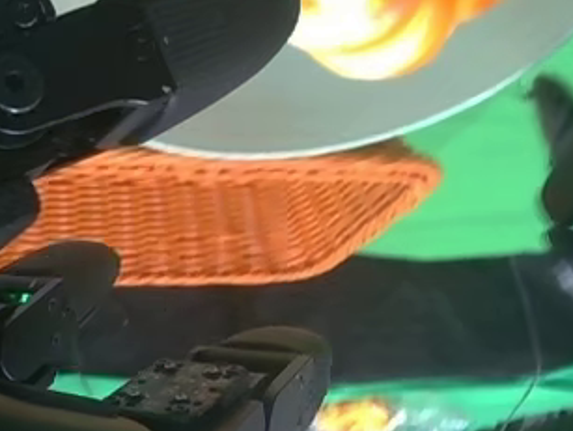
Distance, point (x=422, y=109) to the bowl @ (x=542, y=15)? ~6.5 cm
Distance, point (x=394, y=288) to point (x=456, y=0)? ~83.9 cm
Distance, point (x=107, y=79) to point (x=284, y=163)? ~27.8 cm
